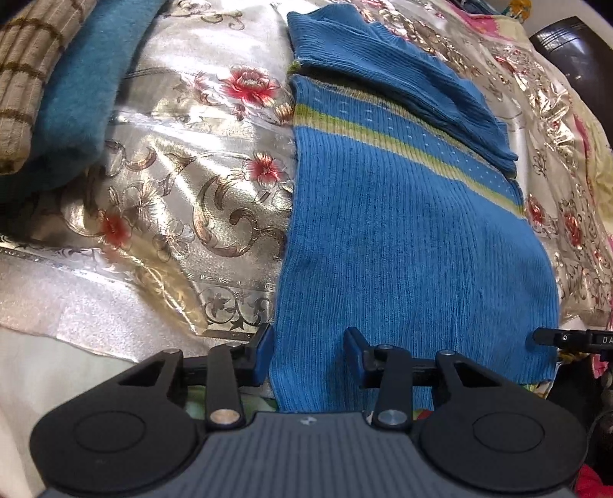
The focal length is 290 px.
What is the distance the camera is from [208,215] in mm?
150

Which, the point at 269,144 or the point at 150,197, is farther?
the point at 269,144

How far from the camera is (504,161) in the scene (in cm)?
29.6

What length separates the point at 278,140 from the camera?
18.0cm

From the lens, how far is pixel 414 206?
196 mm

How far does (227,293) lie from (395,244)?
0.111 meters

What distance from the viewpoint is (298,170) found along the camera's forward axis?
6.64 inches

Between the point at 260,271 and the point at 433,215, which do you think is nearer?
the point at 260,271

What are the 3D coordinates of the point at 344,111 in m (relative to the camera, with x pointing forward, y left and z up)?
(0.212, -0.030, 0.129)

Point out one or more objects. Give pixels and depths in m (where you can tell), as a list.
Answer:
- teal garment [81, 88]
- tan checked garment [27, 65]
- blue sweater [402, 238]: 0.187 m
- shiny gold bedcover [184, 199]: 0.147 m

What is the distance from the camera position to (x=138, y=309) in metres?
0.131

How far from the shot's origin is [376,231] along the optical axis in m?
0.182

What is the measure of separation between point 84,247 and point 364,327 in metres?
0.175

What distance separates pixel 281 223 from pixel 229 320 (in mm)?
61

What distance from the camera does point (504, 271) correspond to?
0.705 ft

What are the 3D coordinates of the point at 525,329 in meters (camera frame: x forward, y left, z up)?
(0.221, -0.219, -0.064)

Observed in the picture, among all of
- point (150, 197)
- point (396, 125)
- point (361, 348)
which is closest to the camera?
point (361, 348)
